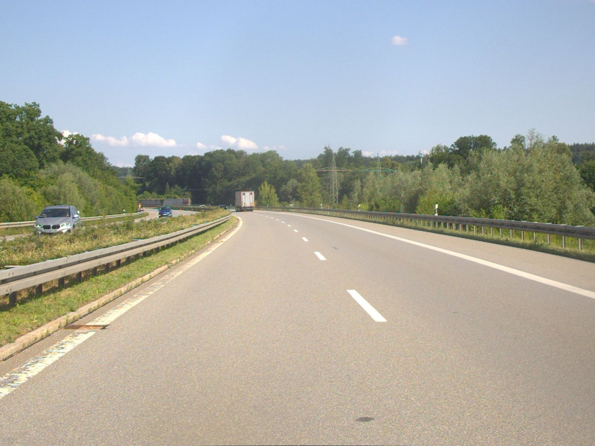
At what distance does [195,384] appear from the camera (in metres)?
10.8

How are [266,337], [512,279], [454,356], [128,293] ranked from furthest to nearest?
[512,279] → [128,293] → [266,337] → [454,356]

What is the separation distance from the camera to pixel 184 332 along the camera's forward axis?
15.4 meters

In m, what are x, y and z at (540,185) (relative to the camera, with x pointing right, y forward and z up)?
(13.81, 72.39, 2.12)

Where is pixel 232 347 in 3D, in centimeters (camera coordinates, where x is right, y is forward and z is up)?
(-69, 1360, -132)

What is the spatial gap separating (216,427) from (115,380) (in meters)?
2.55

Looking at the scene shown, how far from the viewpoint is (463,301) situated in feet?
63.4

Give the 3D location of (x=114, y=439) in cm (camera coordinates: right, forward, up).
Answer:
(-119, 826, -140)

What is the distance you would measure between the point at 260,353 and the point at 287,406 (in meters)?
3.44

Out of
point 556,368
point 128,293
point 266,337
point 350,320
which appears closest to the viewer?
point 556,368

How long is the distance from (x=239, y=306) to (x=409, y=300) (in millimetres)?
2614

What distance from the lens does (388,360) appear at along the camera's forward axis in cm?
1240

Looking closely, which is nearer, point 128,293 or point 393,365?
point 393,365

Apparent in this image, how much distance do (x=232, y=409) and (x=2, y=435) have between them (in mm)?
1808

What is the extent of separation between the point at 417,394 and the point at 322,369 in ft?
5.42

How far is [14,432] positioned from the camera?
8.63 m

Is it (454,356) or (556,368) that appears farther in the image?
(454,356)

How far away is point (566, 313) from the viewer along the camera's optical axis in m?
17.3

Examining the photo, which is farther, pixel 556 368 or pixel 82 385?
pixel 556 368

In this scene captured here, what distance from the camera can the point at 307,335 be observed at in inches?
581

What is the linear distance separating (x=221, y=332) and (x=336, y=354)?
8.66ft

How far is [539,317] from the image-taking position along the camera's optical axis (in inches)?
659

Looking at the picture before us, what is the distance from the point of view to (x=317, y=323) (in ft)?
53.4
